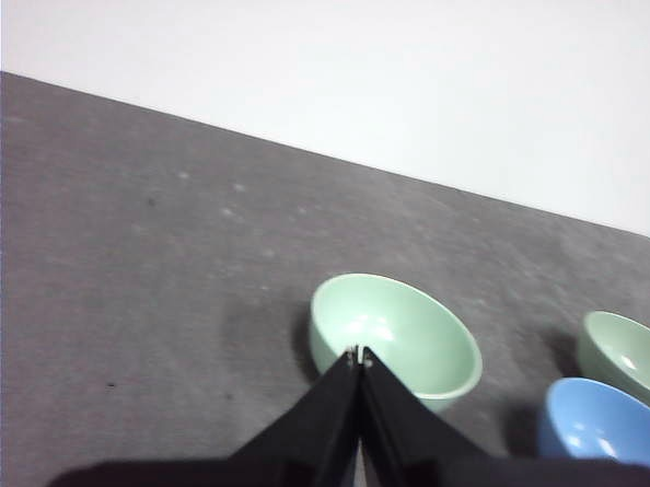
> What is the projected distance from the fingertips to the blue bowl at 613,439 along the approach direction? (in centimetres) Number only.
22.8
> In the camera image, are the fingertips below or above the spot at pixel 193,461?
above
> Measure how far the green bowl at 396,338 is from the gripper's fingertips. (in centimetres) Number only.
30.7
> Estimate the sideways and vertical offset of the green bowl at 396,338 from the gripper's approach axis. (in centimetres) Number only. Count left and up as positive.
(-3.4, -14.3)
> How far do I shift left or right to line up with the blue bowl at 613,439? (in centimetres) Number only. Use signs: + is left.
-21.5
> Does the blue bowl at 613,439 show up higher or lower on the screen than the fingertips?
lower
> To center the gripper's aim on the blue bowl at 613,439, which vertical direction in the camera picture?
down
